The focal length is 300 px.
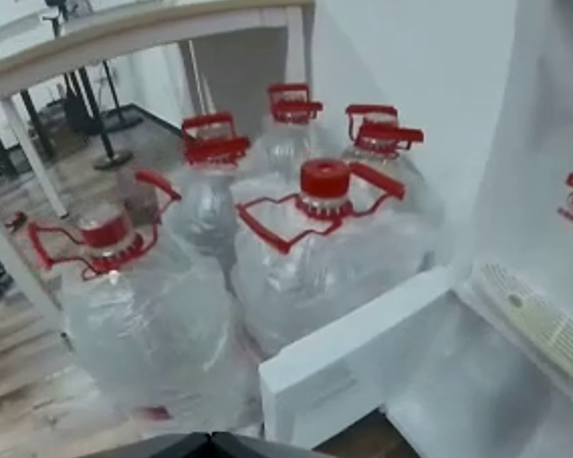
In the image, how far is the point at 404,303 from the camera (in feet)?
1.240

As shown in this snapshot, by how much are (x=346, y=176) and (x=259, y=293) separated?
7.64 inches

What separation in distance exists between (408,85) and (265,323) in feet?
1.912

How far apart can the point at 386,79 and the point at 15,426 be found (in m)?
1.266

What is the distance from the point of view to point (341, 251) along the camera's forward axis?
1.301ft

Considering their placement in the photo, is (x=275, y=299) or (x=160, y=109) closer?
(x=275, y=299)

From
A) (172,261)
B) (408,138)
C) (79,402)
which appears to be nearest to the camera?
(172,261)

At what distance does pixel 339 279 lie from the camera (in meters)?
0.397

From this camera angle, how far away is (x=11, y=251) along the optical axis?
22.67 inches

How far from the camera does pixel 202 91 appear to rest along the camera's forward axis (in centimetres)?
153.8

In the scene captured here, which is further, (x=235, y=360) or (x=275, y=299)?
(x=235, y=360)

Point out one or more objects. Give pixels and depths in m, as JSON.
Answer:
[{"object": "open door", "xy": [356, 358], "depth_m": 0.342}]

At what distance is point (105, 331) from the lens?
0.320 meters

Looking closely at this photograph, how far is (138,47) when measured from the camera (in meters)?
0.606

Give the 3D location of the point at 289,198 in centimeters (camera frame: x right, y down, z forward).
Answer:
(0.5, -4.2, 43.1)

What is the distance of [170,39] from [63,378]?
0.929m

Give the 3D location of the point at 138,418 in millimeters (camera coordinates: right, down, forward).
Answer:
(-235, 310, 396)

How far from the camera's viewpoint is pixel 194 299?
38.2 cm
